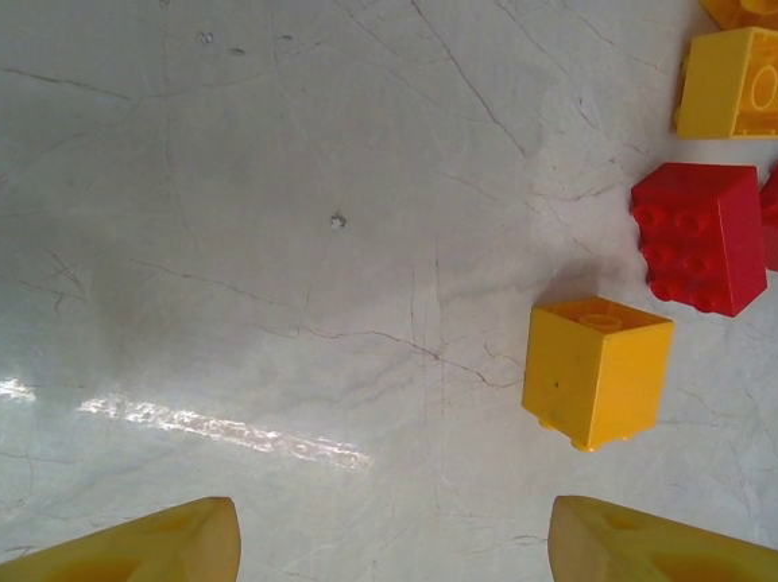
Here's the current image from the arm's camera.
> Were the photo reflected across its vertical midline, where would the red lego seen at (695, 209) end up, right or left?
left
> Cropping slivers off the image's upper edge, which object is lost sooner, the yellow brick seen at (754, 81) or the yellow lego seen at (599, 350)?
the yellow brick
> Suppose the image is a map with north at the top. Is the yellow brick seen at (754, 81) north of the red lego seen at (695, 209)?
yes
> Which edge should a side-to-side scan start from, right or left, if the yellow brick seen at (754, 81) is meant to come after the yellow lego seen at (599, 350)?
left
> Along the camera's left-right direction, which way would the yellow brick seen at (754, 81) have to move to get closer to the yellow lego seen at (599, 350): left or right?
left
